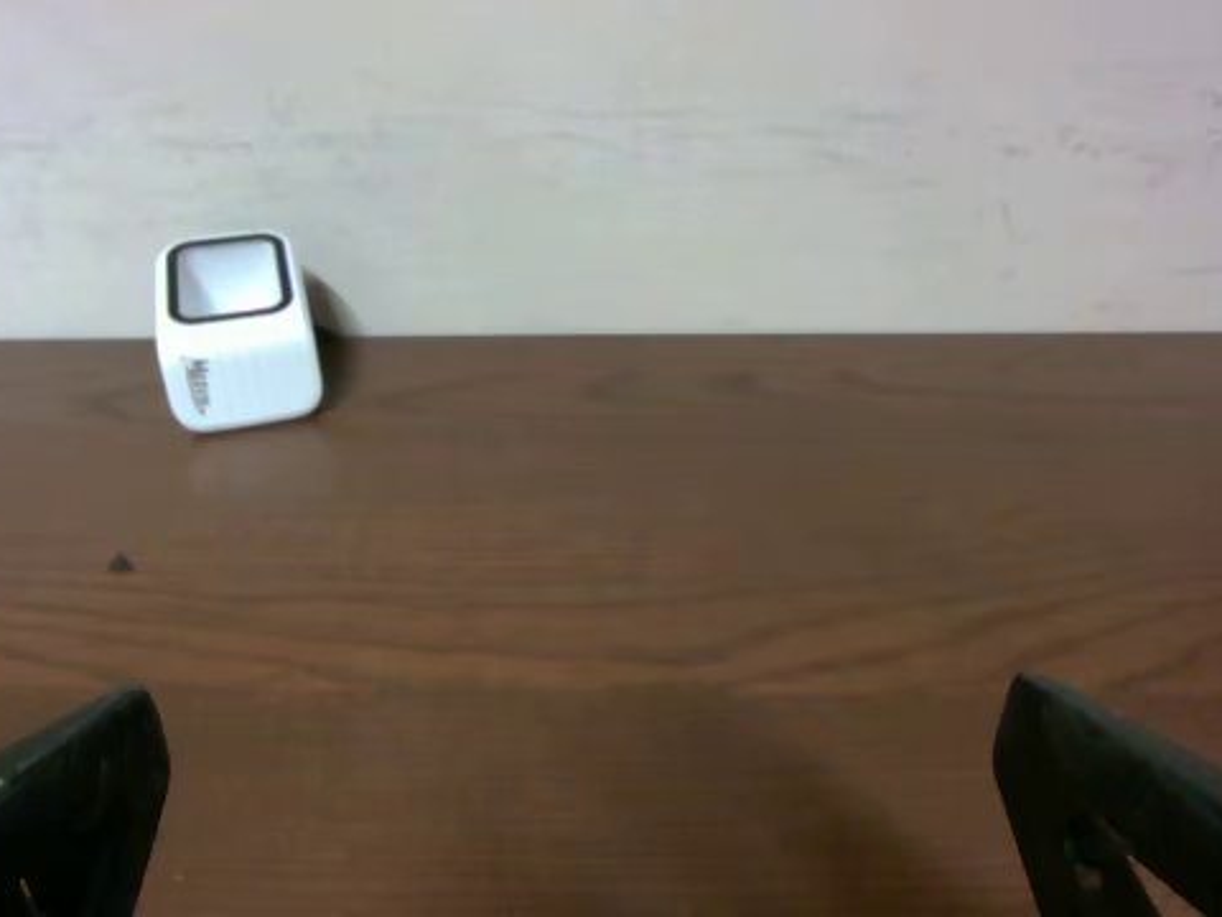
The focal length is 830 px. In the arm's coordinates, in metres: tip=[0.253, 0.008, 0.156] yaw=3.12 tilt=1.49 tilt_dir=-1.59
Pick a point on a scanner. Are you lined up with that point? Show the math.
Scanner: at (238, 332)
Going straight down, the gripper lands: below the picture
Error right in the picture ≈ -0.195 m
Error up in the picture ≈ 0.377 m
Picture right, in the arm's axes = (cos(yaw), sin(yaw)) = (cos(3.12), sin(3.12)) = (-1.000, 0.022)
Picture up, in the arm's axes = (-sin(yaw), cos(yaw)) = (-0.022, -1.000)
Move = error right · picture right + error up · picture up = -0.195 · (-1.000, 0.022) + 0.377 · (-0.022, -1.000) = (0.187, -0.381) m
Goal = tip + move = (0.253, 0.008) + (0.187, -0.381) = (0.440, -0.373) m
Length of the move = √(0.187² + (-0.381)²) = 0.424 m
Lined up (within 0.02 m)? 0.424 ≥ 0.02, so no
